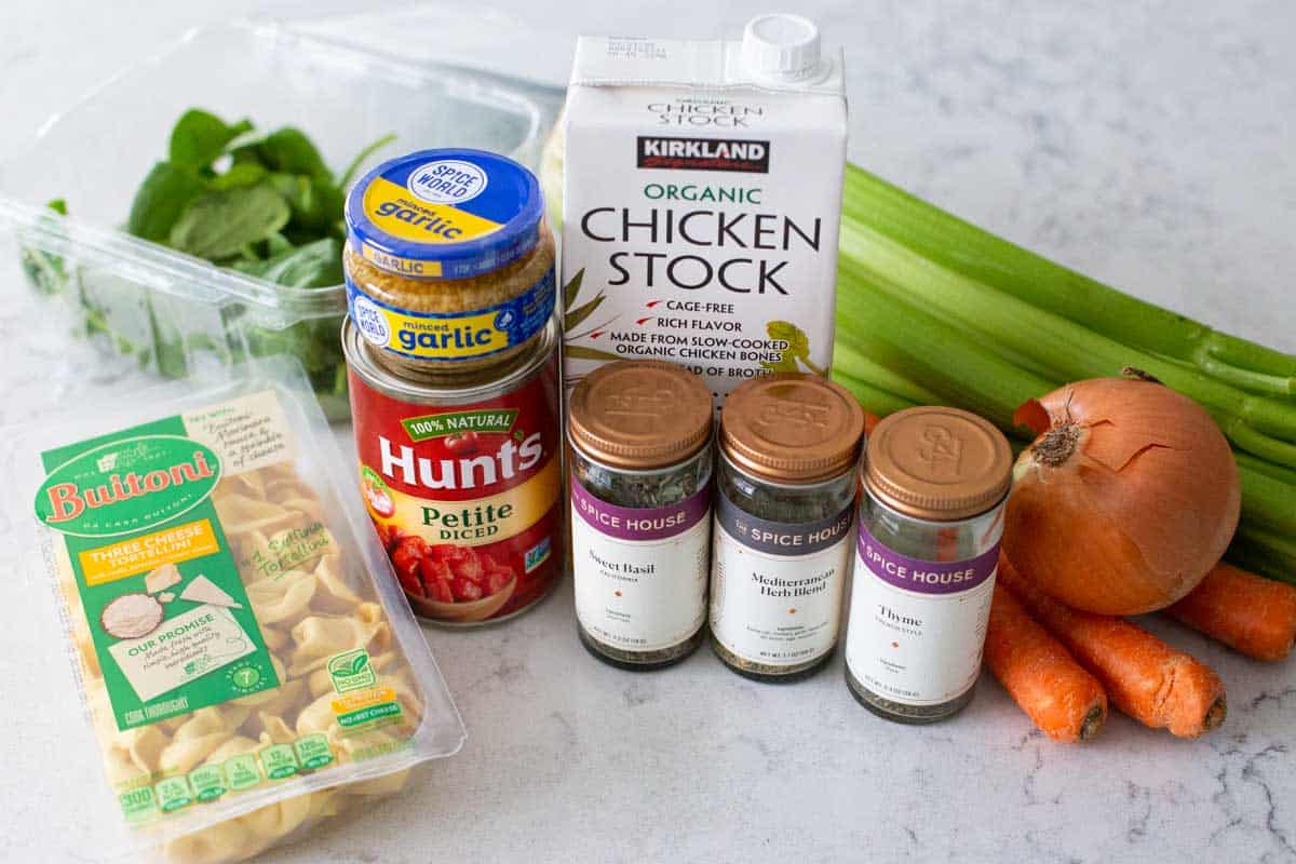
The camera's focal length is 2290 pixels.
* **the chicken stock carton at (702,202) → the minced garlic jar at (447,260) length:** 9 cm
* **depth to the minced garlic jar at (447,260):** 73 cm
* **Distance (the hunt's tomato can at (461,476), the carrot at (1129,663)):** 24 cm
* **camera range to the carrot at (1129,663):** 79 cm
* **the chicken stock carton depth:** 76 cm
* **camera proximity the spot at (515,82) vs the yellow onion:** The yellow onion
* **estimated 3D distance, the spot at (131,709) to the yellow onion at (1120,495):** 34 cm
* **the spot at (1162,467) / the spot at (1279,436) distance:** 8 cm
